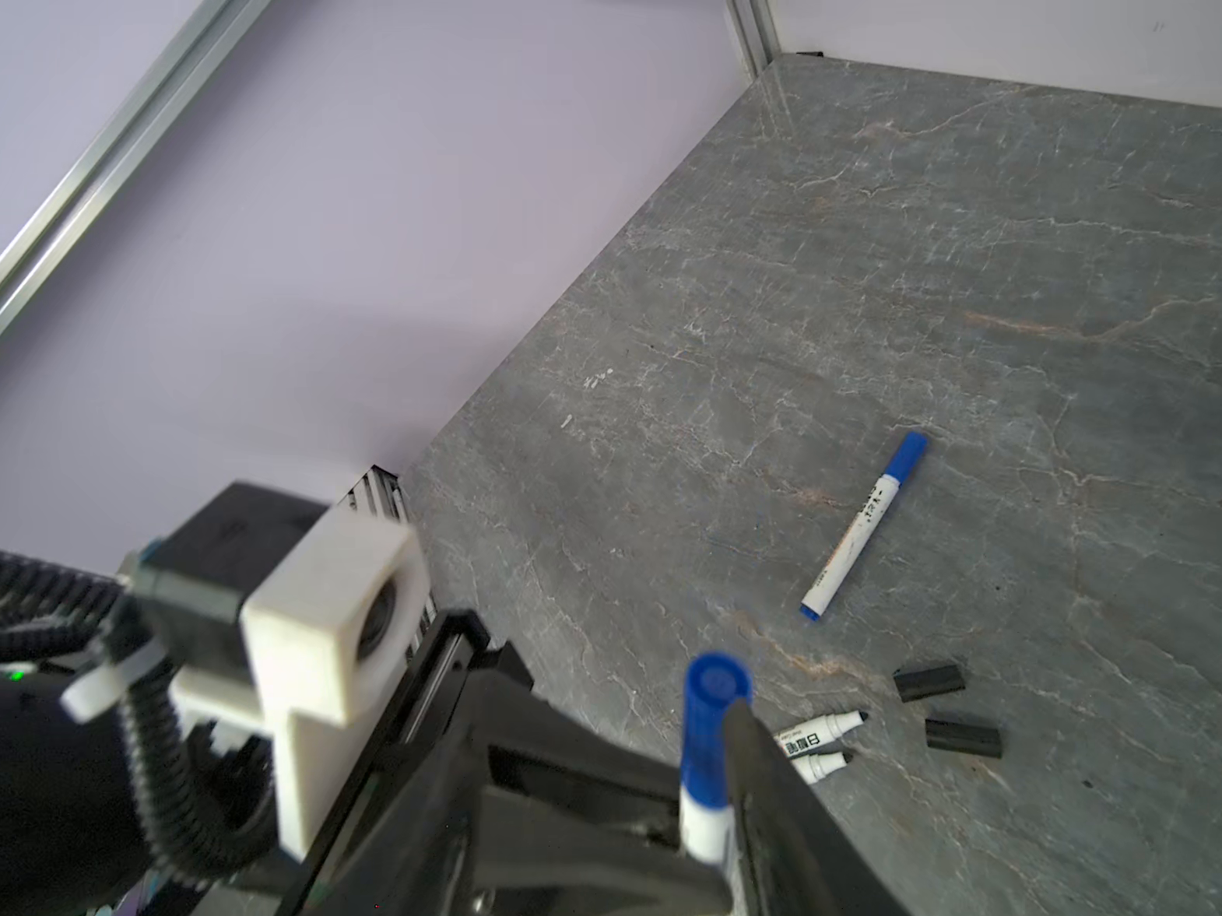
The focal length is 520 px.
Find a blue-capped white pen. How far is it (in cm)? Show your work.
Location: (916, 442)
Edges: (806, 615), (921, 433)
Size in the image = √((921 − 806)² + (615 − 433)²) = 215 px
True size ≈ 14.1 cm
Distance = focal length × true size / size in the image = 520 × 14.1 / 215 = 34.1 cm
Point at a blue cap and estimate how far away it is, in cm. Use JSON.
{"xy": [718, 679], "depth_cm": 10.3}
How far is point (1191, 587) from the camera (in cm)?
26.7
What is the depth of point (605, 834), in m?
0.134
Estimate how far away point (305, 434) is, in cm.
65.0
